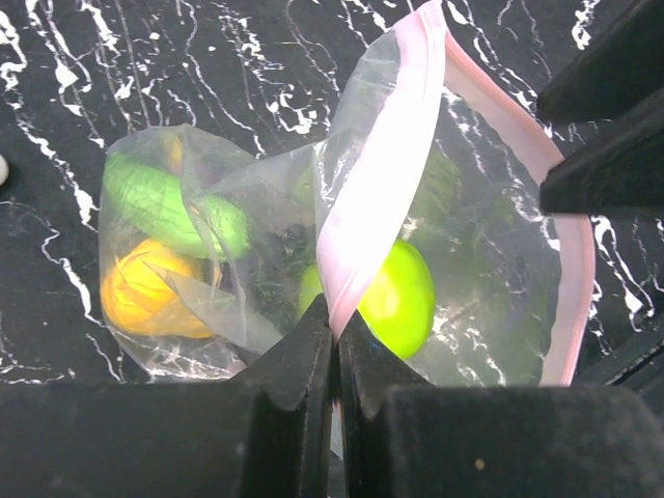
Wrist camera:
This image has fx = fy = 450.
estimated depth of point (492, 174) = 403 mm
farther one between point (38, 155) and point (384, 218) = Point (38, 155)
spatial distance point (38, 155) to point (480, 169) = 374 mm
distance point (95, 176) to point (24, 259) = 85 mm
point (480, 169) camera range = 402 mm
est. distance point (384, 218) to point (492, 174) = 324 mm
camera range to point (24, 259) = 357 mm
